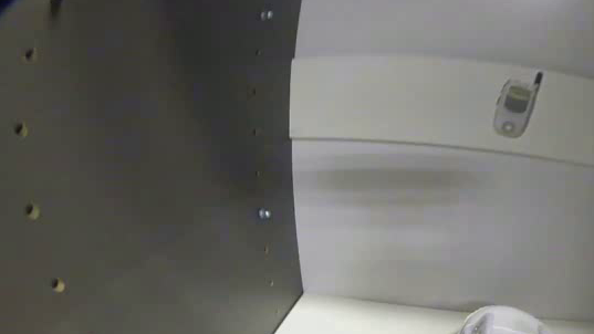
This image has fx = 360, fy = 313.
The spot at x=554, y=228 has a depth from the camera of 228 millimetres.
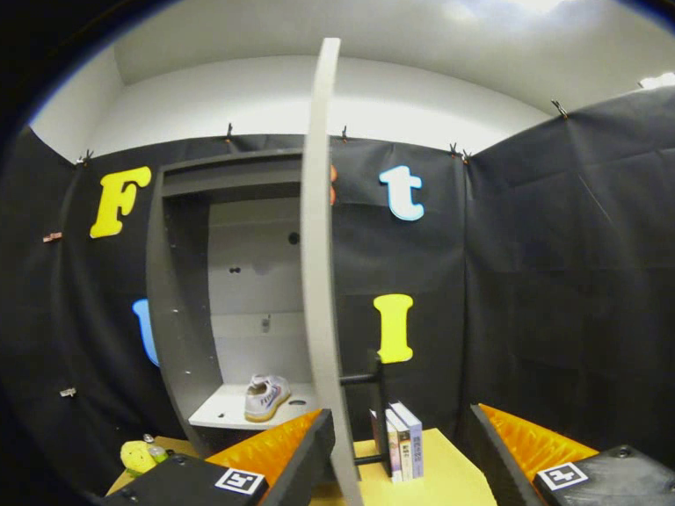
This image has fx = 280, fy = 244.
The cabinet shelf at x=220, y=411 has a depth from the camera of 565 millimetres.
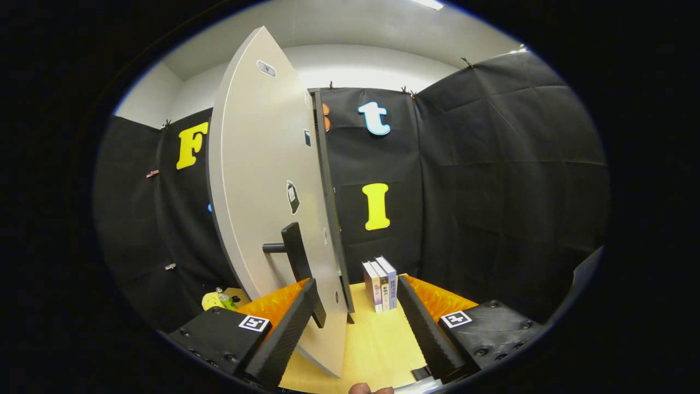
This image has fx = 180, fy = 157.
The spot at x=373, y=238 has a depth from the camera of 975 millimetres.
